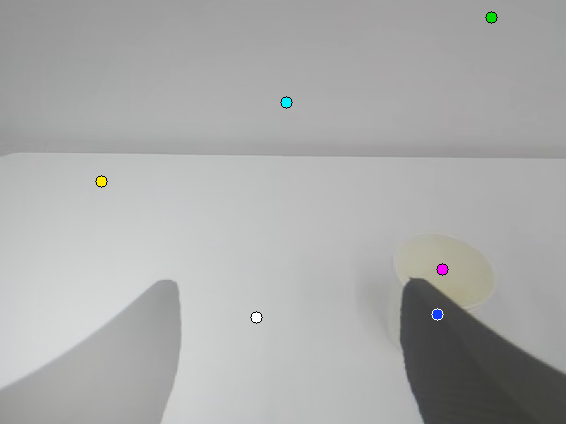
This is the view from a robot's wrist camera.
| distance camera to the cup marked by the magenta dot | 346 mm. |
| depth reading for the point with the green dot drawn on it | 480 mm. |
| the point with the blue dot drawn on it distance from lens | 96 mm. |
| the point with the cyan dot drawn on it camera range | 553 mm. |
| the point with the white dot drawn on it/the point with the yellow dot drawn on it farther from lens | The point with the yellow dot drawn on it. |
